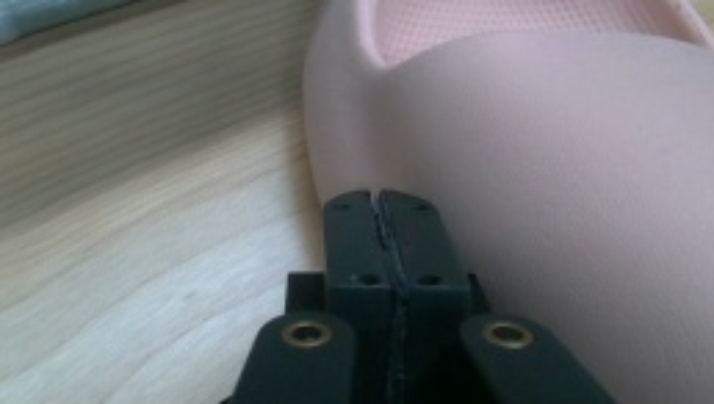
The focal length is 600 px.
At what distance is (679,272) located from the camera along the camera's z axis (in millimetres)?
86

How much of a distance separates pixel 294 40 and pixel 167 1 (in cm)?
3.4

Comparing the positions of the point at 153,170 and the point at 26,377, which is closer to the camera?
the point at 26,377

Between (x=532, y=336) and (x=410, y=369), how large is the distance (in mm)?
17

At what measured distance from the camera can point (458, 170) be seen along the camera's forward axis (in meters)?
0.11

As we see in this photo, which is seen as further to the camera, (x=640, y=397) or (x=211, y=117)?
(x=211, y=117)

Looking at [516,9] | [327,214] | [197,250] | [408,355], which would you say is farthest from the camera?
[516,9]

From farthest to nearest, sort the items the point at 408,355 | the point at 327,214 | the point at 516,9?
1. the point at 516,9
2. the point at 327,214
3. the point at 408,355

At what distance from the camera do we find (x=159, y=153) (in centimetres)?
13.7

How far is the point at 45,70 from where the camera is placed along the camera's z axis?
13.9 cm

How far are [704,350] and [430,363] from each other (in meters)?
0.04

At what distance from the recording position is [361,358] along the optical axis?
0.08m

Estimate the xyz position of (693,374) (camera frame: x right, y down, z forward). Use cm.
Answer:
(4.7, 2.4, 8.3)

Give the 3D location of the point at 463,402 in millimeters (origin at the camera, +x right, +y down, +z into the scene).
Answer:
(14, 26, 75)

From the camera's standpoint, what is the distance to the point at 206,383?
119 mm

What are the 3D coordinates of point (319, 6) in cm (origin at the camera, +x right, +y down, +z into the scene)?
(-1.0, -5.2, 16.7)

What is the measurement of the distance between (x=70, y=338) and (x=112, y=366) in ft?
0.03

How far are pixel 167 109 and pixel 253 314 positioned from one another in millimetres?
53

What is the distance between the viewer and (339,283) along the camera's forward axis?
8.4cm

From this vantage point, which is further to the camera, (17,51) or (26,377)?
(17,51)

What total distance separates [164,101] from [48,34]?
0.03m

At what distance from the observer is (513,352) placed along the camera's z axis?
73mm

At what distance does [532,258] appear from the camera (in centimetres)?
9.5
